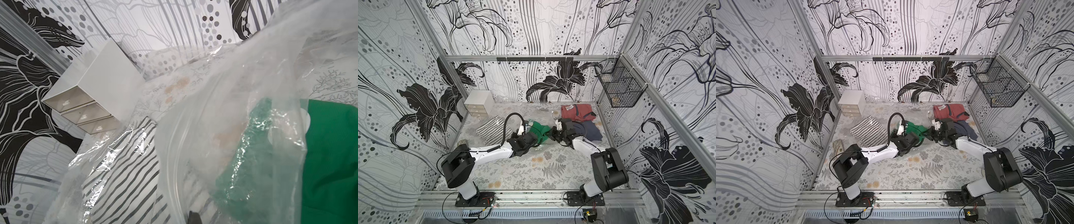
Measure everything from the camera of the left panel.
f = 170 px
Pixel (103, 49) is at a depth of 17.1 inches.
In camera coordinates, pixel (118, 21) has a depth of 18.7 inches.
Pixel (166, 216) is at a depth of 10.1 inches.
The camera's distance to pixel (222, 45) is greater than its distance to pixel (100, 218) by 5.9 inches.
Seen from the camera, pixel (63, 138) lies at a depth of 21.7 inches.
